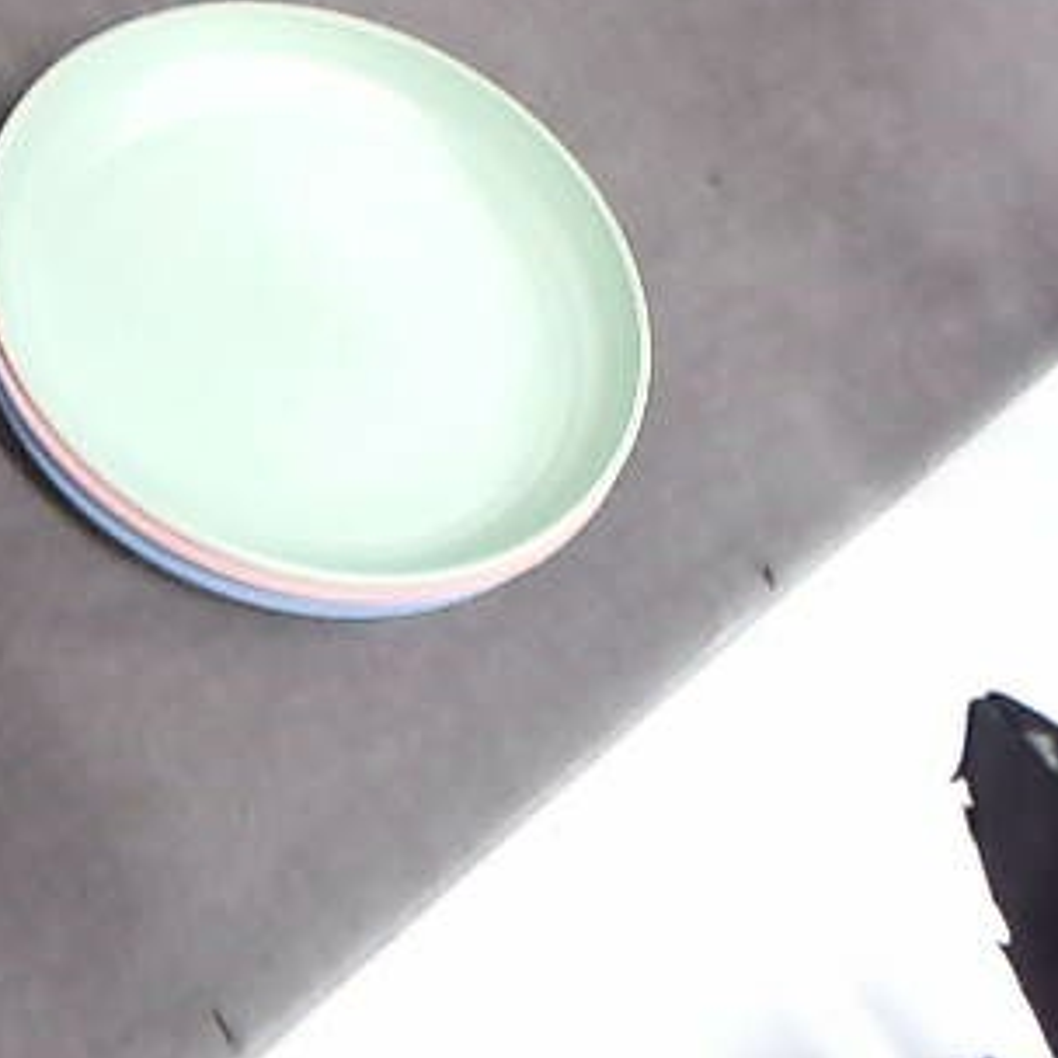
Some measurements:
Can the hand, opened 0.097 m, get around the round pale-green plate at (314,297)?
a: No b: Yes
a
